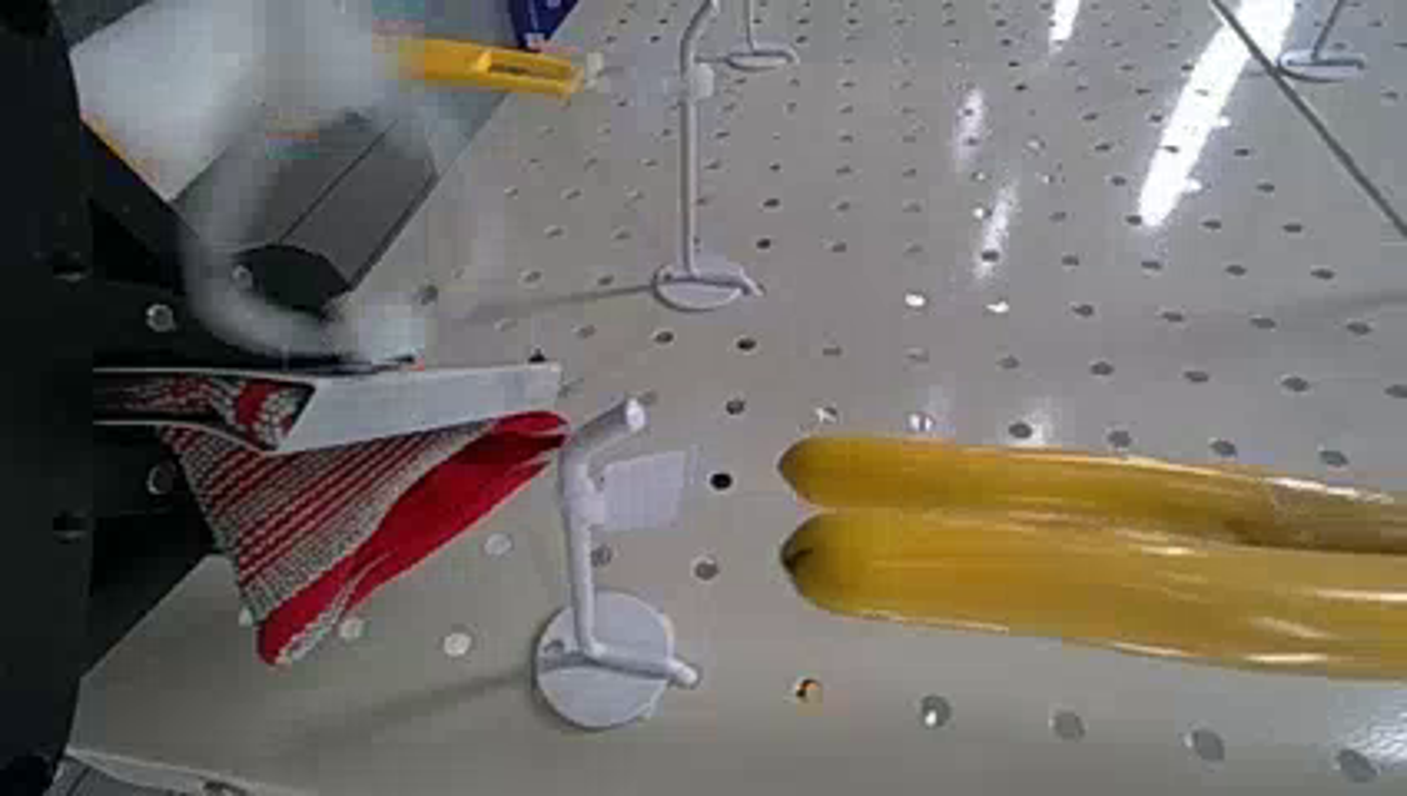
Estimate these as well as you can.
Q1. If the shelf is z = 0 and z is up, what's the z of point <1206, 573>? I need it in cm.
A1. 10.4

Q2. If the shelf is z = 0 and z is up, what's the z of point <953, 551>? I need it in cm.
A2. 10.2

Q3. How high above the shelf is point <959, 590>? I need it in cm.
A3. 10.0

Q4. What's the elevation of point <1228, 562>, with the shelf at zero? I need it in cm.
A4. 10.4

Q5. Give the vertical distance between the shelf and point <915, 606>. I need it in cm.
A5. 9.9

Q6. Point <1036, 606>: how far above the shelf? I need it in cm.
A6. 10.0

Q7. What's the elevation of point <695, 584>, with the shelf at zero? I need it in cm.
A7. 0.0

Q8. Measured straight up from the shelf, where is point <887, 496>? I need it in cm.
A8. 7.7

